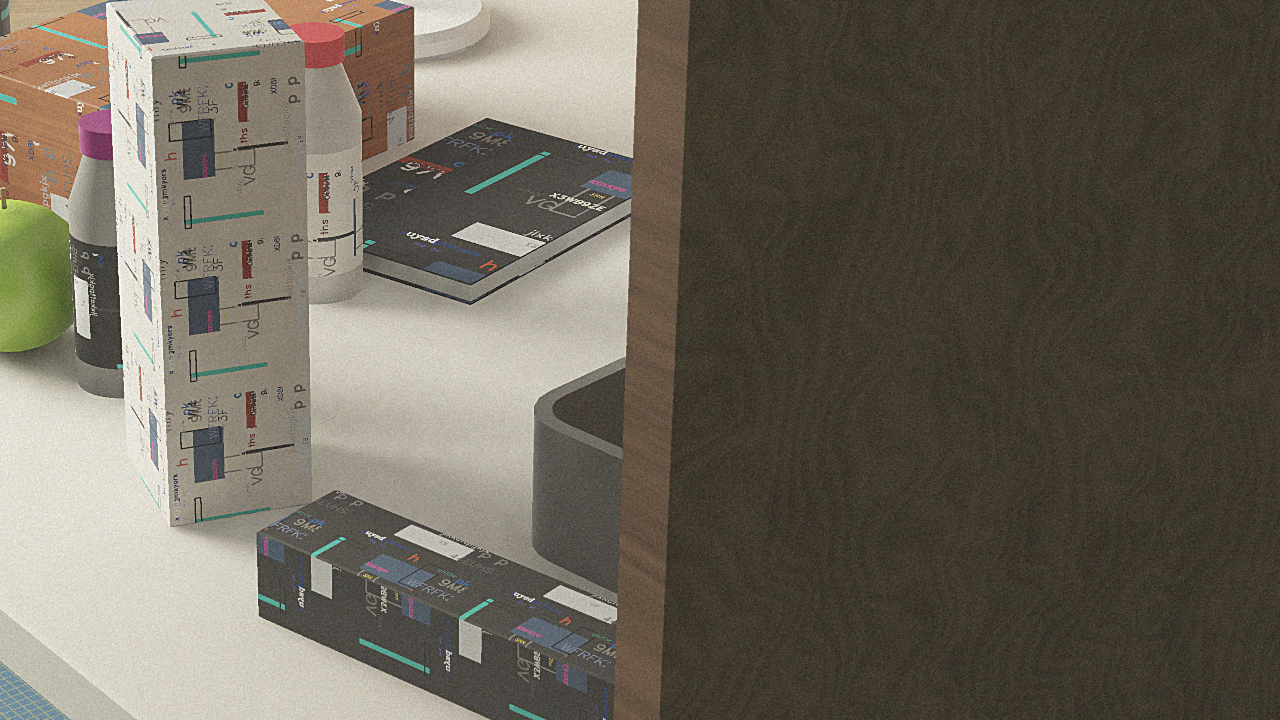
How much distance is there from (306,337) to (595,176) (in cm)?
38.4

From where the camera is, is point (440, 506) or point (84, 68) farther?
point (84, 68)

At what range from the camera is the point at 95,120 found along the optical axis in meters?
1.333

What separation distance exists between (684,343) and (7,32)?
95.3 cm

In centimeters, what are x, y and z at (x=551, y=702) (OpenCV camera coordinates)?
(-3.3, 12.8, 110.8)

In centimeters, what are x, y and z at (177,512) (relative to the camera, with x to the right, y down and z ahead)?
(-19.6, 6.5, 125.7)

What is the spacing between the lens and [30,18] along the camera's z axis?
2955mm

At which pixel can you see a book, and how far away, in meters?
(488, 208), 1.557 meters

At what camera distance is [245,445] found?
4.125ft

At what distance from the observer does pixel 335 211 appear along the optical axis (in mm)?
1451

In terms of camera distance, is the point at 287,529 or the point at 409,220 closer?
the point at 287,529

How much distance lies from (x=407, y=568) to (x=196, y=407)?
0.142 m

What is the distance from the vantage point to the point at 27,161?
153.1 centimetres

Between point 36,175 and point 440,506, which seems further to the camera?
point 36,175

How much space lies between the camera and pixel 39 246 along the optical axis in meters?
1.376

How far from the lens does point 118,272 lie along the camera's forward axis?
134.1cm

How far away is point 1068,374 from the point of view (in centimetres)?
91.5

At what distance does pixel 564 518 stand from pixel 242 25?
24.2 centimetres
